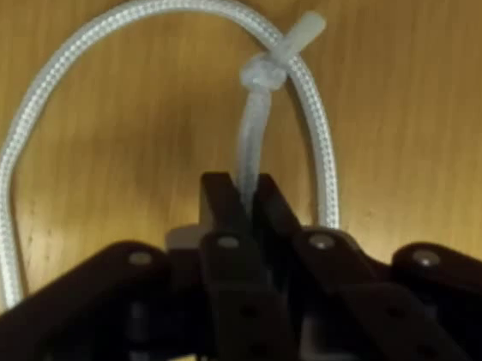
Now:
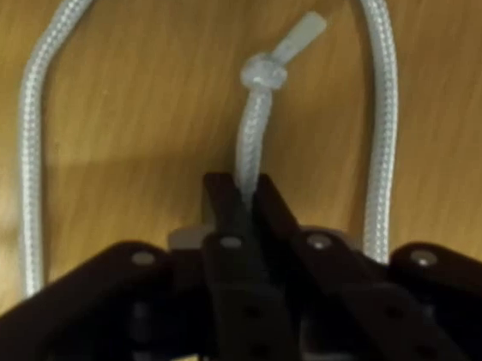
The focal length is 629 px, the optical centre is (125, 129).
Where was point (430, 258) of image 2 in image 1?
on the gripper
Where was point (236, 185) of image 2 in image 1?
on the gripper
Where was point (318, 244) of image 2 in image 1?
on the gripper
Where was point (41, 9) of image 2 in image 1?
out of view
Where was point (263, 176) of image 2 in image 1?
on the gripper
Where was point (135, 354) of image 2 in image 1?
on the gripper
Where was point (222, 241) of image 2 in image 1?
on the gripper
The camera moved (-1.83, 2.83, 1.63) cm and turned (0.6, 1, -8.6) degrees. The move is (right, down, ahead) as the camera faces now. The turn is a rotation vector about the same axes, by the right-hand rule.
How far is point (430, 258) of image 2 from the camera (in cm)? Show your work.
Match in image 1: it moves with the camera, so can't triangulate
Depth by eye ~ 11.9 cm
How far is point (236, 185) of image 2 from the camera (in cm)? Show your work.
Match in image 1: it moves with the camera, so can't triangulate
Depth by eye ~ 15.9 cm
